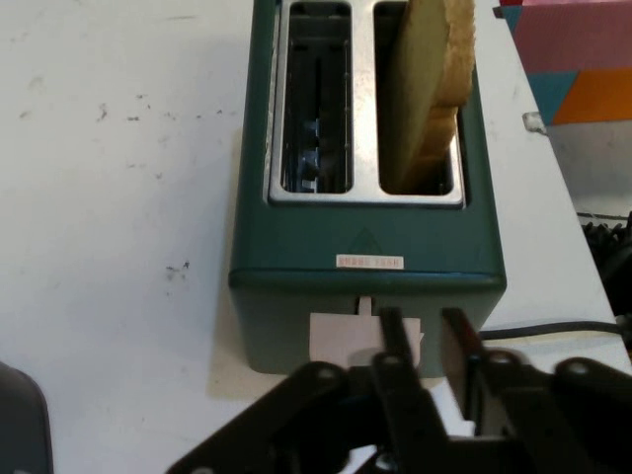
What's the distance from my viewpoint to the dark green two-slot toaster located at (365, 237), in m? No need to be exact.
0.27 m

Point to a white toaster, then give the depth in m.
This photo doesn't show any white toaster.

